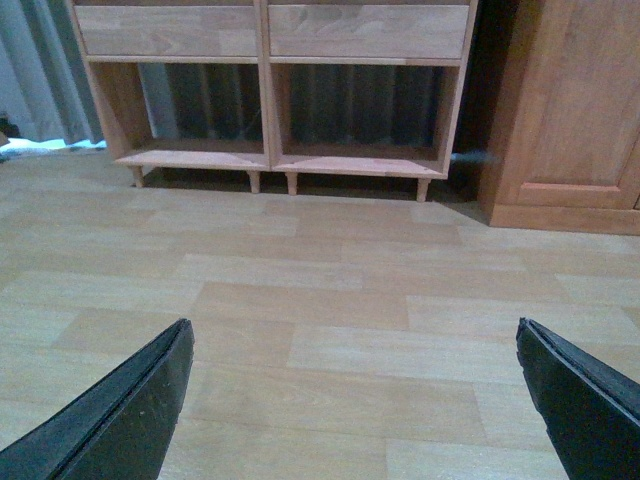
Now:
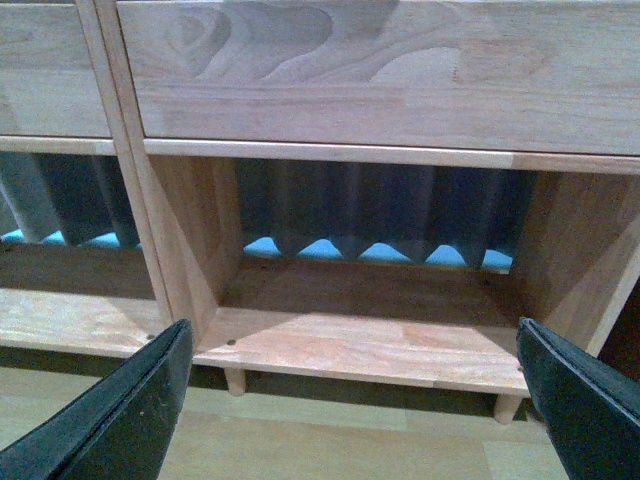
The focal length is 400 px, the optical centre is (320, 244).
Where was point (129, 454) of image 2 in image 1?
on the gripper
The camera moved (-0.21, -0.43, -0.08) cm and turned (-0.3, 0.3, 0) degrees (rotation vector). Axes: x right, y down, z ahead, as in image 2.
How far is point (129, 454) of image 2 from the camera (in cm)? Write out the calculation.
Match in image 1: it moves with the camera, so can't triangulate
Depth by eye ≈ 7.3 cm
